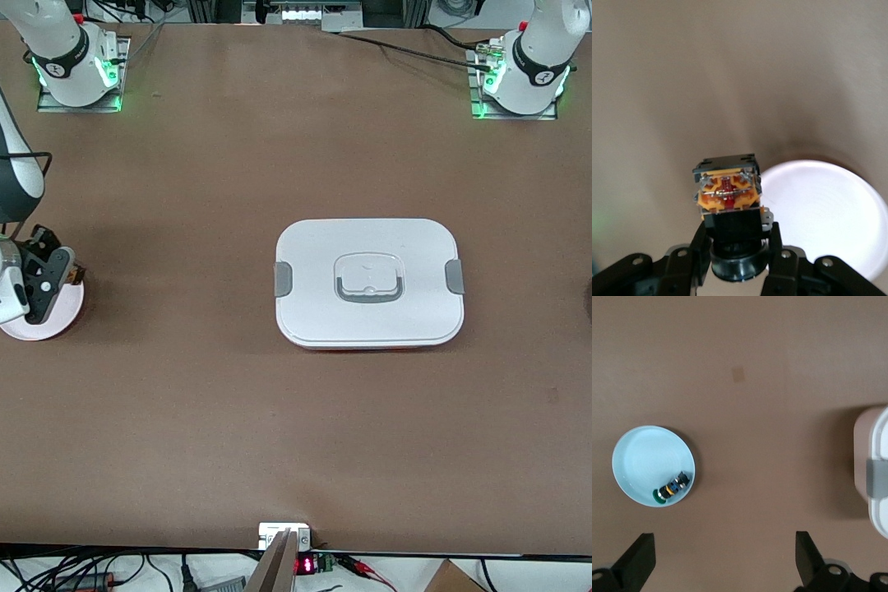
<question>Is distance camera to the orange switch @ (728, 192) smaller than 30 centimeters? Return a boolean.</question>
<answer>true</answer>
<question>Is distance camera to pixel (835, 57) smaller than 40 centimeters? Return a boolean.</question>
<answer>true</answer>
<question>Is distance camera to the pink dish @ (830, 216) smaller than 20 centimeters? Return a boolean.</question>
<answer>false</answer>
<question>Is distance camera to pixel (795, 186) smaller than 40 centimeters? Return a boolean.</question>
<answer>true</answer>
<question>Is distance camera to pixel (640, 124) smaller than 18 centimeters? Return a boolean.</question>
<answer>false</answer>
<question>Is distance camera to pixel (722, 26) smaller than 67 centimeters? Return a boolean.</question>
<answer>true</answer>
